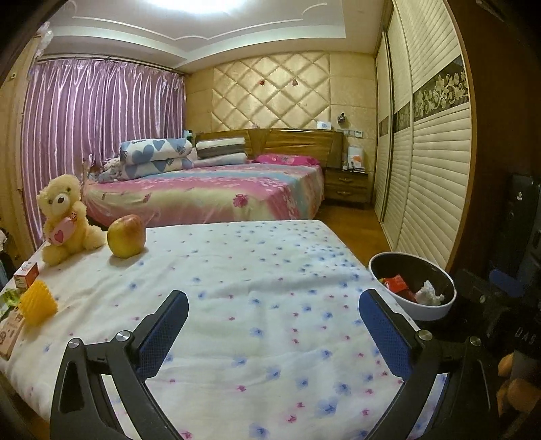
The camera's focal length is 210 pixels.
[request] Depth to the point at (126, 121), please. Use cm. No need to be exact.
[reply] 193 cm.
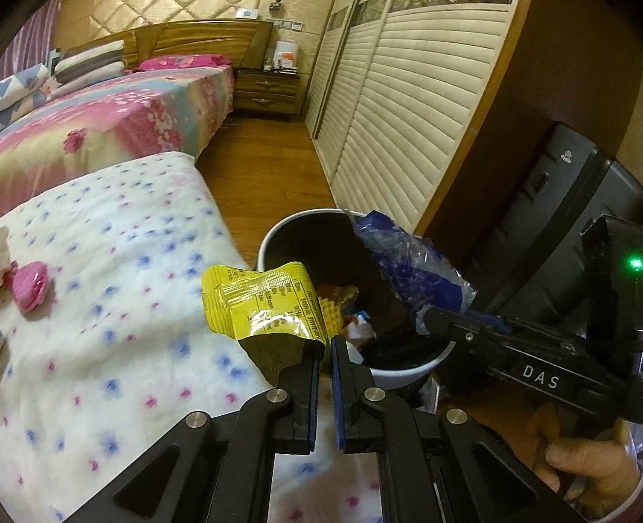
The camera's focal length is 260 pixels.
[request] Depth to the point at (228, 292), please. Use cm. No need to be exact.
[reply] 10 cm.
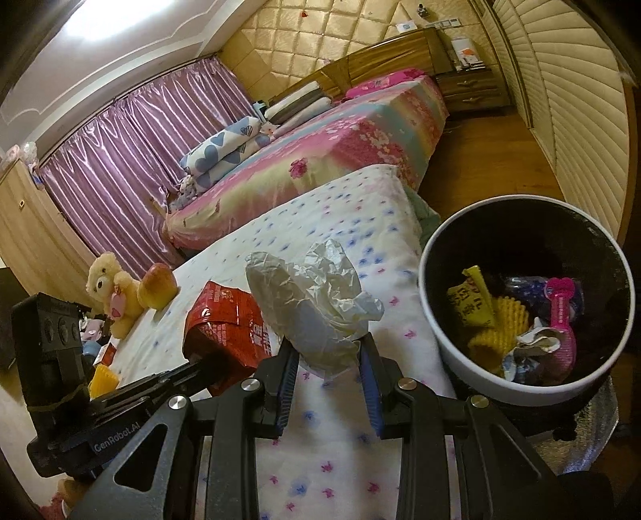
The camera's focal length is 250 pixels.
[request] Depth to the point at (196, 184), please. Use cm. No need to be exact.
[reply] 157 cm.
